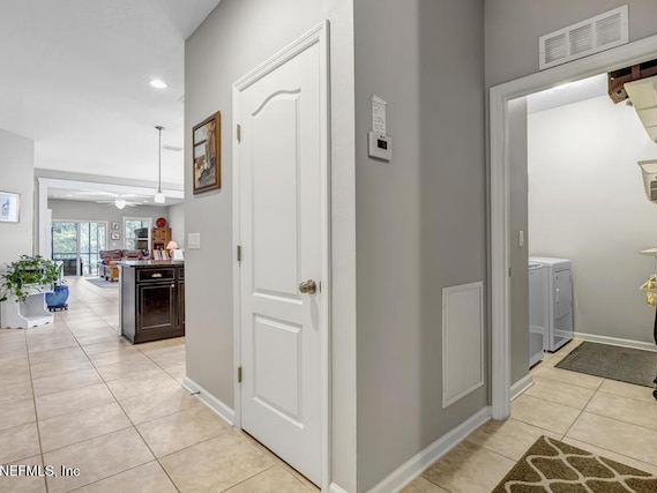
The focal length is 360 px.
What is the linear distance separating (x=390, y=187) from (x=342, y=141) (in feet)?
1.02

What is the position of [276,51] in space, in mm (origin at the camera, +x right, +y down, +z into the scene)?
(-276, -1030, 1894)

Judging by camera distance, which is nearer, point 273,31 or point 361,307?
point 361,307

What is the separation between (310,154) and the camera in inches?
65.9

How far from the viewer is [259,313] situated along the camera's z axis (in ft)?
6.50

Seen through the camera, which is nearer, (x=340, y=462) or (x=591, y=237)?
(x=340, y=462)

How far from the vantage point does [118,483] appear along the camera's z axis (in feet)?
5.49

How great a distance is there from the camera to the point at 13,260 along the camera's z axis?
5.10 meters

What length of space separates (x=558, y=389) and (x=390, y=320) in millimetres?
2007

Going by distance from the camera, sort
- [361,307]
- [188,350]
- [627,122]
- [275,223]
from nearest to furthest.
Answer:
[361,307], [275,223], [188,350], [627,122]

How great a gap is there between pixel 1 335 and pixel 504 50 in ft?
20.0

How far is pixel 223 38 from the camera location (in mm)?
2335

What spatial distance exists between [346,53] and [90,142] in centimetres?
582

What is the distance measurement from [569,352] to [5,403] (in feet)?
15.9

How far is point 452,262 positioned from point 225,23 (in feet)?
6.78

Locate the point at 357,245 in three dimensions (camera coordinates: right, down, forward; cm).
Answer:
(12, -1, 148)

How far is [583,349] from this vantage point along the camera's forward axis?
3768 mm

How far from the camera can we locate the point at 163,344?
4.05 meters

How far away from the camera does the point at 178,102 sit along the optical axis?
165 inches

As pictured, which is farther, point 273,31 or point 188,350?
point 188,350

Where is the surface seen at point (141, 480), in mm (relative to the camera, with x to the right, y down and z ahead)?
(-891, 1115, 1691)

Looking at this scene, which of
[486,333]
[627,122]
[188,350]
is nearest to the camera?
[486,333]

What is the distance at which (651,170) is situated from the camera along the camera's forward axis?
334 centimetres
